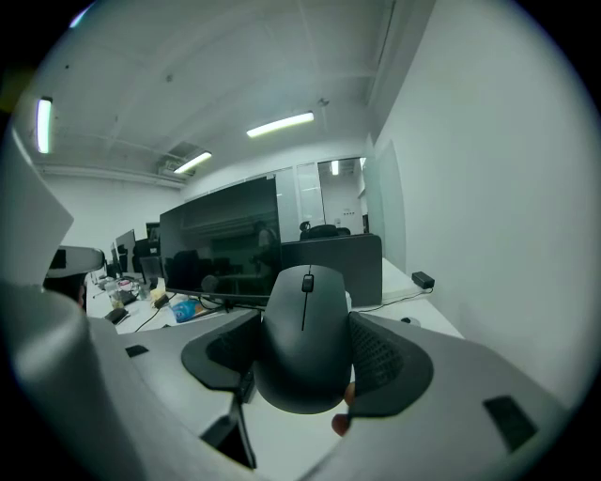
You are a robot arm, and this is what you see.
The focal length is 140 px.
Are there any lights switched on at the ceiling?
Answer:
Yes, there are.
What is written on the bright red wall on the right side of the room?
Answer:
The wall on the right is white and blank.
What's the z-distance of pixel (410, 184) from the camera?
Answer:
1.58m
What's the range from the camera to pixel (279, 195)?
Answer:
3.47m
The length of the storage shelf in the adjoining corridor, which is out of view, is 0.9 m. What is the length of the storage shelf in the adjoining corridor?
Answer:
It is 0.9 m.
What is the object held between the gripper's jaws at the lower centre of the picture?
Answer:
It is a computer mouse.
At what distance from the camera does the wide black monitor @ (222, 246) appear?
Answer:
0.43m
